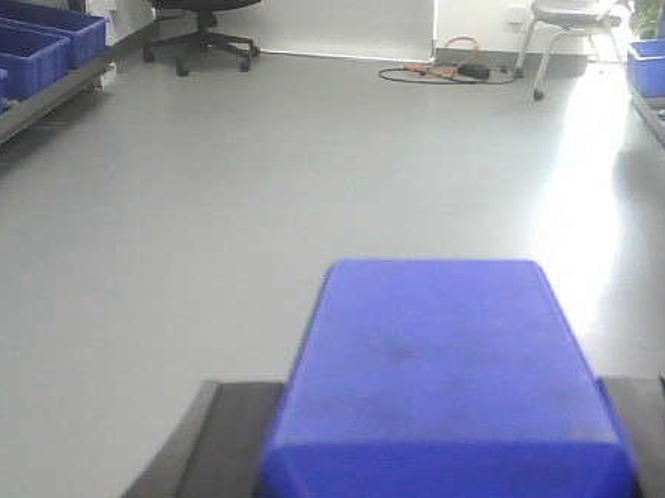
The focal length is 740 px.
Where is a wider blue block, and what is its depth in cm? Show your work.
Pixel: (446, 453)
Endpoints: (270, 436), (622, 436)
Size in the image = 622 - 270 = 352 px
True size: about 3.9 cm
Depth = focal length * true size / size in the image = 740 * 3.9 / 352 = 8.2 cm
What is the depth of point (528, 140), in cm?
321.6
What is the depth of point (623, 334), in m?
1.93
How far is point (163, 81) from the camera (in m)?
3.77
